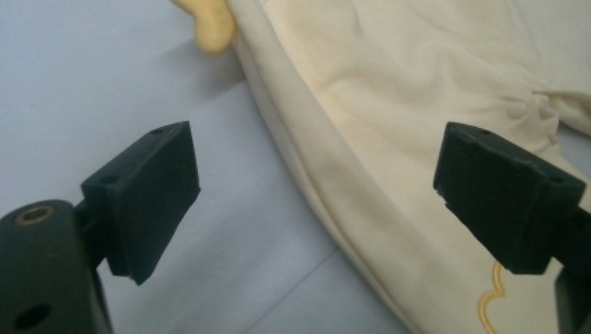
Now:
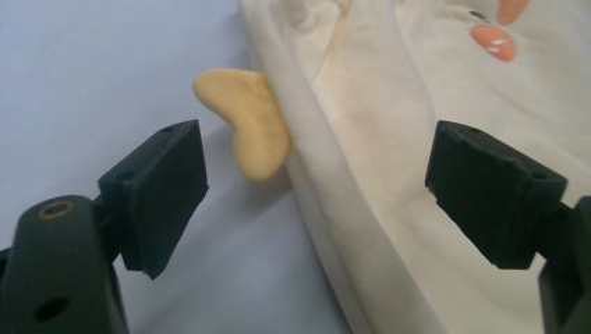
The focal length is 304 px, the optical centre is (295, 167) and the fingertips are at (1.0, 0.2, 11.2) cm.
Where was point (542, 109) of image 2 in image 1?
[458, 27]
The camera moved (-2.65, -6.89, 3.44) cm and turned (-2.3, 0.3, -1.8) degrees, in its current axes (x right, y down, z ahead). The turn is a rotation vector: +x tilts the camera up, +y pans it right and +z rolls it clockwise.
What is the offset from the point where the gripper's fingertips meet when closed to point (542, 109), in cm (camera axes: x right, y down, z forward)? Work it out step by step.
Match in image 1: (458, 27)
Lens distortion: small
Corrected for the turn = (458, 27) rotated by (2.3, -0.3, 1.8) degrees = (464, 18)
Parallax in y = 18 − 109 = -91 px
Pixels from centre = 18 − 167 = -149 px
Depth = (focal length × move down − pixels from centre × move ahead) ÷ parallax = (304 × (-6.89) − (-149) × 3.44) ÷ (-91) = (-2094.56 − (-512.56)) ÷ (-91) = -1582 ÷ (-91) = 17.4 cm
Right of the camera ≈ 14.3 cm
Down from the camera ≈ -3.4 cm
From the fingertips = (right, down, depth) − fingertips = (14.3, -3.4, 17.4) − (1.0, 0.2, 11.2) = (13.3, -3.6, 6.2) cm
Between the fingers? no
